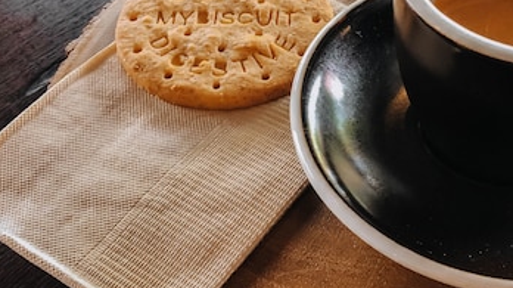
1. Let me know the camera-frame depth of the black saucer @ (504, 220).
0.361 m
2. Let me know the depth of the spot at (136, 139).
0.403 m
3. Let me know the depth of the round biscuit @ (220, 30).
0.428 m
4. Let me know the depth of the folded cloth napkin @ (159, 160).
0.395 m
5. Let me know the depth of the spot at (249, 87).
0.408 m
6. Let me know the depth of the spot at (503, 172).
0.367 m
